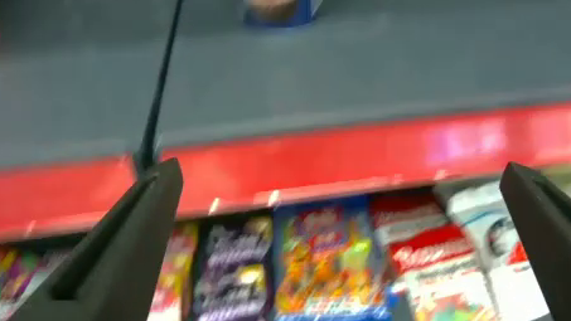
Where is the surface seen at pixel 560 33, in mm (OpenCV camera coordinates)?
(213, -99, 314)

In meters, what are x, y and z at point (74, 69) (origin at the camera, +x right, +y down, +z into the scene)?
(-0.162, -0.069, 0.338)

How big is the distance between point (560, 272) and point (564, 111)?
204 millimetres

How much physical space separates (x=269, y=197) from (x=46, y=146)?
14.1 cm

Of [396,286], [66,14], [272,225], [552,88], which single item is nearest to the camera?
[552,88]

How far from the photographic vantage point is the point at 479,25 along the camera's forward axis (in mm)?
332

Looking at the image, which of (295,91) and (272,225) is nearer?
(295,91)

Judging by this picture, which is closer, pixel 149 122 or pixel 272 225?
pixel 149 122

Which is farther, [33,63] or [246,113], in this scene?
[33,63]

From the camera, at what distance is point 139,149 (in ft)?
0.854

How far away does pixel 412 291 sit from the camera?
56.8 centimetres

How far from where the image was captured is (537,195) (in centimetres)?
10.5

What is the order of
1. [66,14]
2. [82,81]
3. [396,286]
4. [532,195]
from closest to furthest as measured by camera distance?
[532,195] → [82,81] → [66,14] → [396,286]

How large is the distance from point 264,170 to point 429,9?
0.219 m

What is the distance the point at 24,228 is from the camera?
0.889ft

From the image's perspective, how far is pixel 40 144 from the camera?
0.886 ft

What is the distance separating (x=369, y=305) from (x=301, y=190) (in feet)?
1.194

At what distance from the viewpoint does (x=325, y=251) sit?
2.045 feet

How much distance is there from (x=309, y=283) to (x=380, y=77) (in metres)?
0.384

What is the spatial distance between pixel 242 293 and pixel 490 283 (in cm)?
36.6

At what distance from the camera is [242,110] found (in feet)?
0.896

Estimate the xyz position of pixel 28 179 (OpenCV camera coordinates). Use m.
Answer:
(-0.156, 0.012, 0.263)

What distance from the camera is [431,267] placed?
574mm
